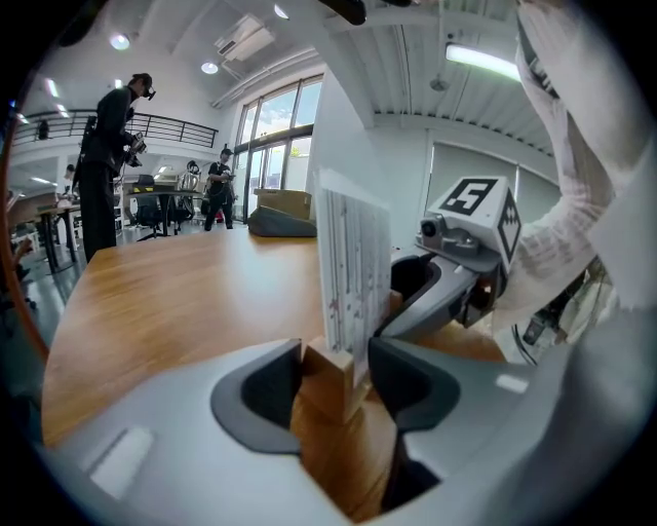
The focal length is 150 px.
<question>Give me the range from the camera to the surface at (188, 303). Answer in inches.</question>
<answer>approx. 6.4 in</answer>
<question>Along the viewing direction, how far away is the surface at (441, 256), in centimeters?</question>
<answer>approx. 13.6 cm</answer>
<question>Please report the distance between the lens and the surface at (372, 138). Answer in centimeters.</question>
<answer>approx. 235.2 cm</answer>
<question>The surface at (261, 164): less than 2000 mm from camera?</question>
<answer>no</answer>
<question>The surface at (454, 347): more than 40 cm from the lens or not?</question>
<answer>no</answer>
